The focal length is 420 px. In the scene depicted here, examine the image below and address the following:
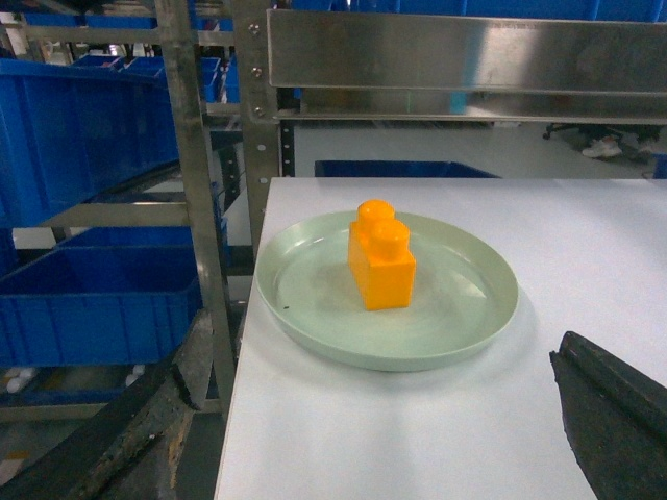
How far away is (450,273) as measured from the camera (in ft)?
1.078

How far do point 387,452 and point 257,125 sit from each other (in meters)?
0.487

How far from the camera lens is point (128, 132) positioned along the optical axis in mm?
733

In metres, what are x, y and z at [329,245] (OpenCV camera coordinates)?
(-0.010, -0.012, 0.355)

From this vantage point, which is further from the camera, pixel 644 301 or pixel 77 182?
pixel 77 182

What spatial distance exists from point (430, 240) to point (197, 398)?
29.6cm

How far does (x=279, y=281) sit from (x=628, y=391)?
9.95 inches

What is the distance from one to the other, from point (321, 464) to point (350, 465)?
0.54 inches

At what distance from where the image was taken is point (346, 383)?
9.41 inches

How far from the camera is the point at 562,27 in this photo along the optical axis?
414 millimetres

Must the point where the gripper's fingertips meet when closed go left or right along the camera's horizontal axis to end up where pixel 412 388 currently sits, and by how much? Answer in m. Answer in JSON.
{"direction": "right", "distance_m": 0.032}

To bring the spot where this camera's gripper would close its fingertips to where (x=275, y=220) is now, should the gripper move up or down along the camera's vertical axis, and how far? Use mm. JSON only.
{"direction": "up", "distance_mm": 61}

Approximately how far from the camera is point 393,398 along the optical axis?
0.233 meters

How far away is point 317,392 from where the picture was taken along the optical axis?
23.3 centimetres

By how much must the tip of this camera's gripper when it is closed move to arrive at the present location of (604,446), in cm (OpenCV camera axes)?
(4.5, 1.6, -1.5)

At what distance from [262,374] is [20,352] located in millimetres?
911

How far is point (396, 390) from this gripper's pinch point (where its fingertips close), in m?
0.148

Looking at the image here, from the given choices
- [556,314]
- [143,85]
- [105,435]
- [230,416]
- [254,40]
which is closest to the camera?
[105,435]

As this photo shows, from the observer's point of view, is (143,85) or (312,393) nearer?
(312,393)

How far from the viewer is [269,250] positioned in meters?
0.326

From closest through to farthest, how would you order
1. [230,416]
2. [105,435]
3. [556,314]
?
[105,435] < [230,416] < [556,314]

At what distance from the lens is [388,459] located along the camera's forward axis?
20.2 centimetres

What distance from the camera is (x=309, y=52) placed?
410 mm

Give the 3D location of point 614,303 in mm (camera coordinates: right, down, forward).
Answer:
(208, 34, 317)

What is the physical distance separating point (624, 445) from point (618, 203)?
0.493m

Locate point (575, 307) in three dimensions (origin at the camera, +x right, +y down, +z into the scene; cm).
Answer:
(17.4, 3.6, 30.9)

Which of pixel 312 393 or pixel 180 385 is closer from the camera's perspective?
pixel 180 385
